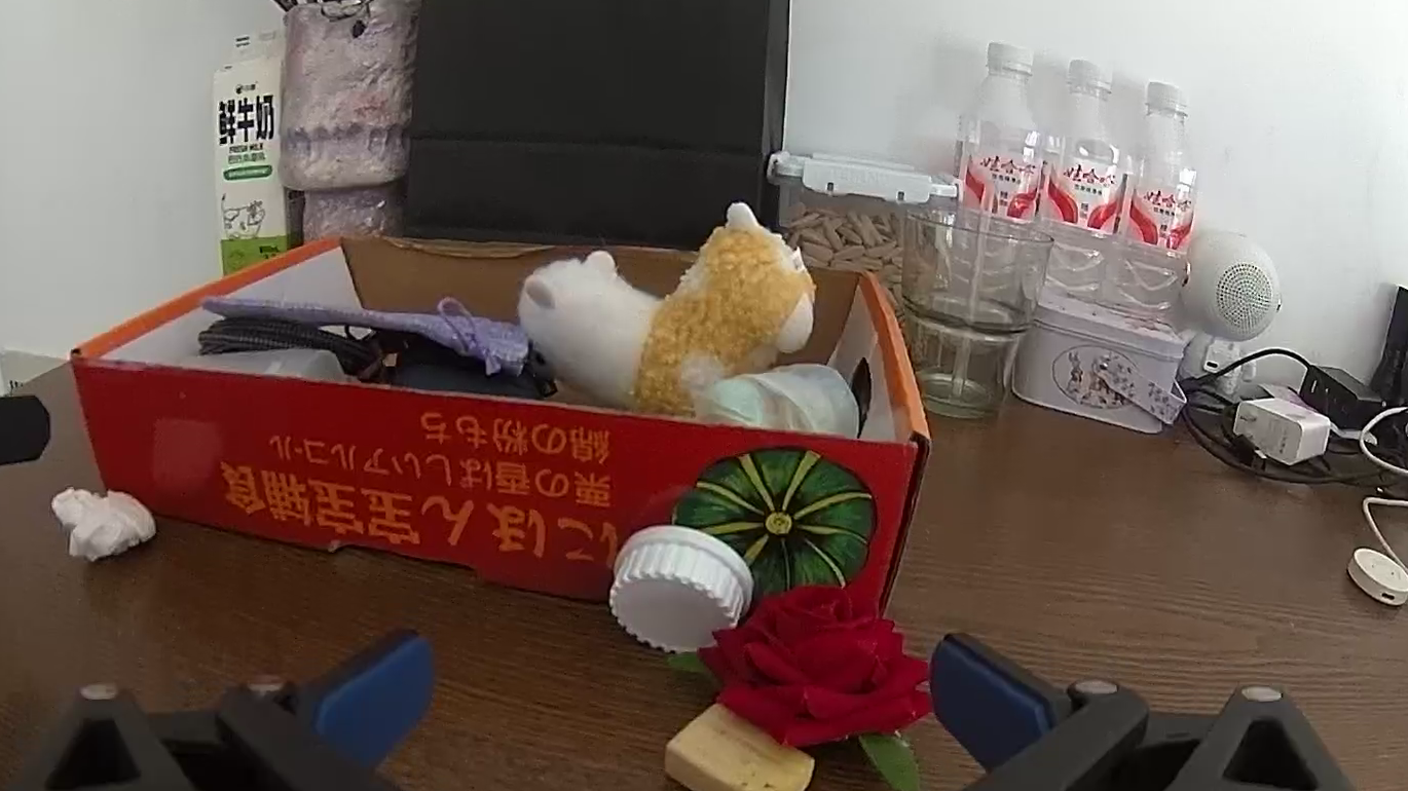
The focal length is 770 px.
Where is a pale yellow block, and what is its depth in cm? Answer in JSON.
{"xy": [741, 766], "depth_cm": 17.4}
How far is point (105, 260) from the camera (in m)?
0.749
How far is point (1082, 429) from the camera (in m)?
0.412
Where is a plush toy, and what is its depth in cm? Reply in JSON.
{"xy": [672, 328], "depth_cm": 32.7}
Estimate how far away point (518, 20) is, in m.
0.441
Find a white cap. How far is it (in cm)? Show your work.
Position in the image: (679, 587)
Opposite edges: (615, 564), (742, 615)
Size in the image = √((742 − 615)² + (615 − 564)²) = 137 px
Real size ≈ 3.9 cm
Distance = focal length × real size / size in the image = 770 × 3.9 / 137 = 21.9 cm
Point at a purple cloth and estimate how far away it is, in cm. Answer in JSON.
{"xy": [374, 323], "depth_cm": 28.7}
